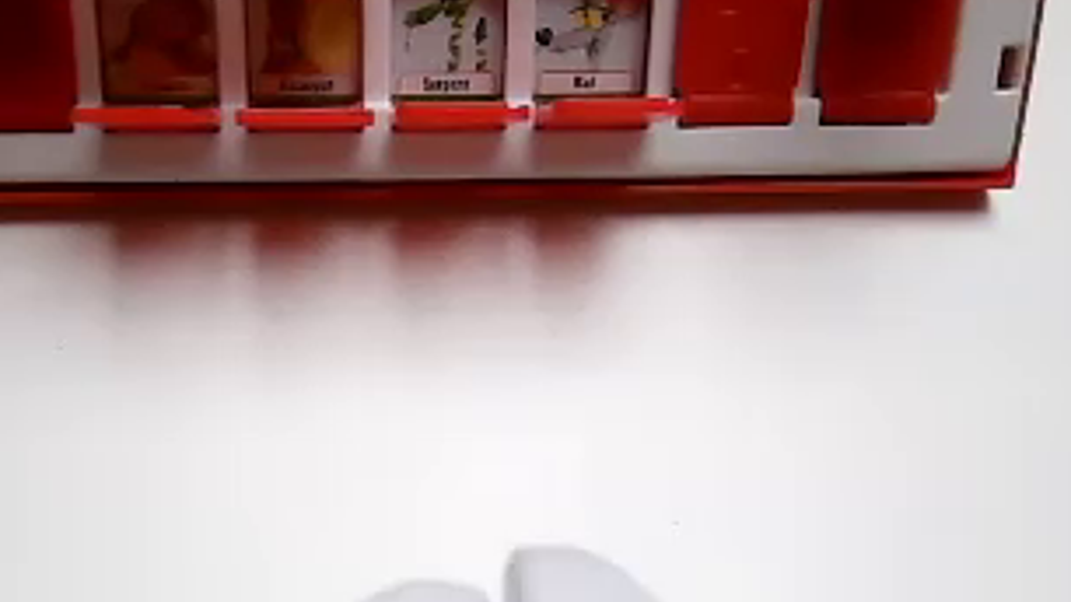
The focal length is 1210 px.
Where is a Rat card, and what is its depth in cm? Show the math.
Location: (589, 33)
Endpoints: (540, 28), (645, 28)
Apparent size = 645 - 540 = 105 px
True size ≈ 2.3 cm
Distance from the camera = focal length · true size / apparent size = 1210 · 2.3 / 105 = 26.5 cm
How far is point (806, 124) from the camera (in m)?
0.27
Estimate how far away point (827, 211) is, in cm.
28.2
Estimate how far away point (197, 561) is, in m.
0.24
